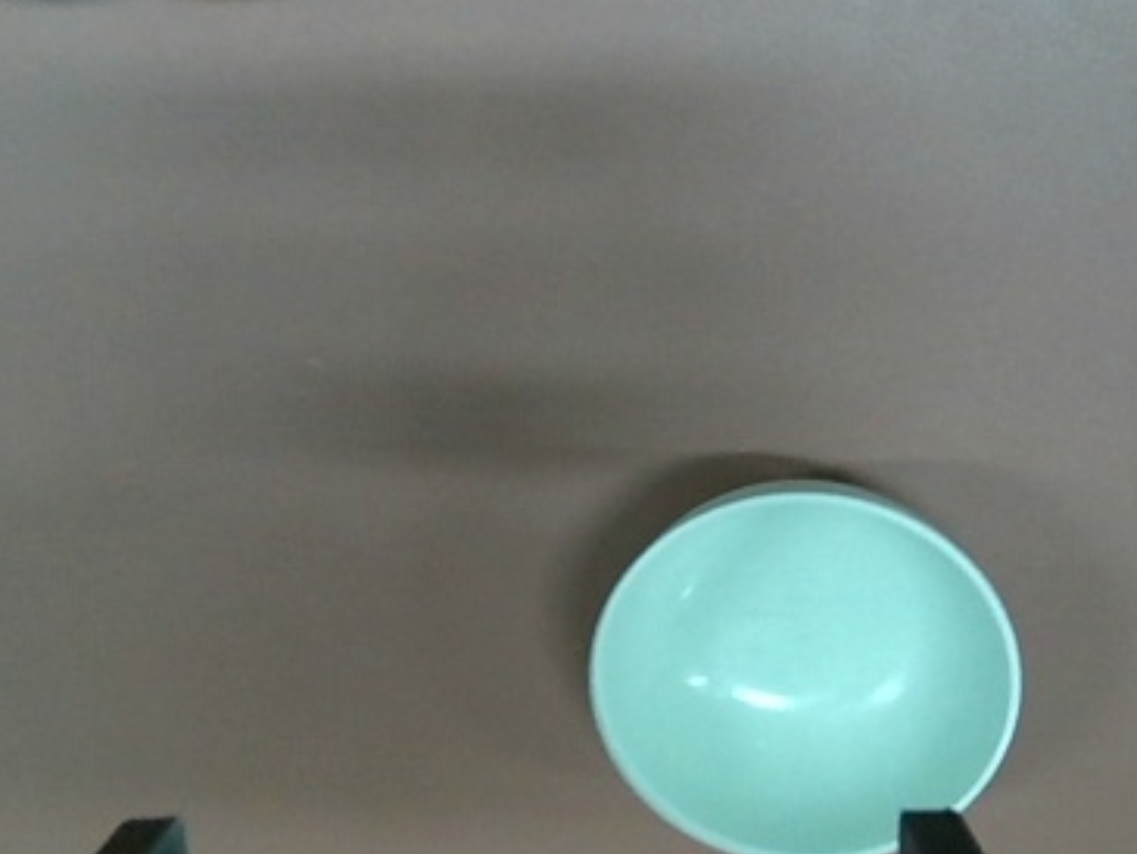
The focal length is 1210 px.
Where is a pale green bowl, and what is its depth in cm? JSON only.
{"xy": [802, 649], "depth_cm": 42.4}
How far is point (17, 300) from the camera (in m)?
0.432
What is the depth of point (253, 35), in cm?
39.2
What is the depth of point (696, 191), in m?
0.389
